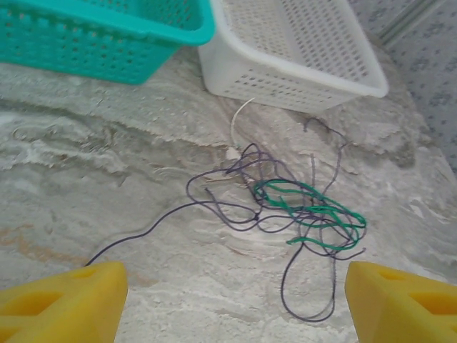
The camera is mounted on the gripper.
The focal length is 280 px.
Prompt: From the fingertips, how would one move along the gripper's axes to arrive at the teal basket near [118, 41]?
a) 0.094 metres right / 0.070 metres down / 0.175 metres forward
b) 0.094 metres left / 0.070 metres down / 0.175 metres forward
c) 0.094 metres left / 0.070 metres up / 0.175 metres forward
d) 0.094 metres right / 0.070 metres up / 0.175 metres forward
Response: c)

